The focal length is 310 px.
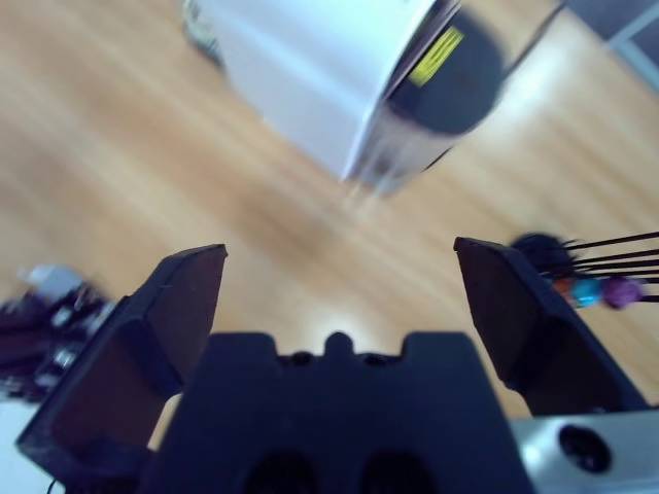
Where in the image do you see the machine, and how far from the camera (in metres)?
[309,73], 0.238 metres

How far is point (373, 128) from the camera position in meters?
0.253

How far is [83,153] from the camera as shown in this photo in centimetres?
35.0

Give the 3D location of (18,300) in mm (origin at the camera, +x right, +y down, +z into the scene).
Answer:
(-349, 42, 323)

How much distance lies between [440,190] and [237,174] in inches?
10.11

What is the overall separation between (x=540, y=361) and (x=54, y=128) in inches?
19.81

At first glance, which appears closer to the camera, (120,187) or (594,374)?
(594,374)

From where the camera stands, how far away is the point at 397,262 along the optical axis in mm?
385

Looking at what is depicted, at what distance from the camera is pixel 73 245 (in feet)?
1.119

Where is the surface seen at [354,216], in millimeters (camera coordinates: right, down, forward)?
(21, -56, 383)

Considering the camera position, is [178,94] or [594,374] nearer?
[594,374]

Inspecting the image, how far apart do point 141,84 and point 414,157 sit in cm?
34.0

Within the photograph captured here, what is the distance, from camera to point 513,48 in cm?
42.4

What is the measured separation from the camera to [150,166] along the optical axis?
358 millimetres

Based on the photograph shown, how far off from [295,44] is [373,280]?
0.252 m

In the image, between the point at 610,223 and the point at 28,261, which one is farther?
the point at 610,223

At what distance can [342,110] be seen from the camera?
249 mm

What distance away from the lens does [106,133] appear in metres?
0.354
